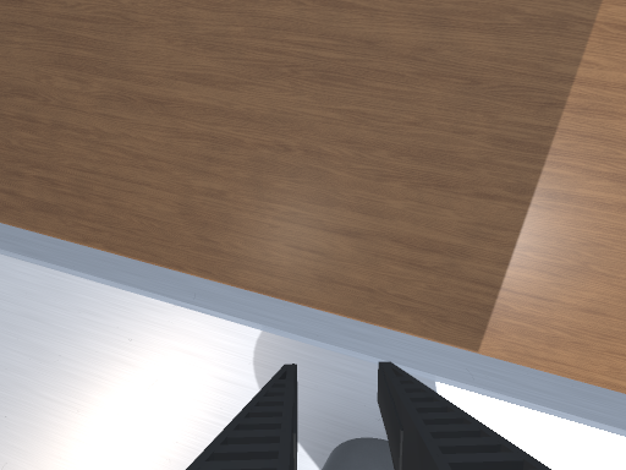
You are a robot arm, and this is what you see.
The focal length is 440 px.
The spot at pixel x=67, y=222 and the spot at pixel x=158, y=28: which of them is farther from the lens? Answer: spot at pixel x=67, y=222
Would you say the spot at pixel x=511, y=148 or the spot at pixel x=390, y=344 is farther from the camera? Answer: spot at pixel x=511, y=148
nearer the camera? the spot at pixel x=566, y=317 or the spot at pixel x=452, y=365 Answer: spot at pixel x=452, y=365
Q: distance between the spot at pixel x=566, y=317 and the spot at pixel x=158, y=28 in mm? Digits only. Answer: 1000
what is distance of the spot at pixel x=607, y=250 to the camera
In mm, please. Digits only. Answer: 805
How far does the spot at pixel x=607, y=250 sit from the spot at pixel x=511, y=148 in mm? Digits only. Answer: 258
Measure how far the spot at pixel x=67, y=222 and the spot at pixel x=390, y=344 are from each other. In mm, please. Digits only. Answer: 1172
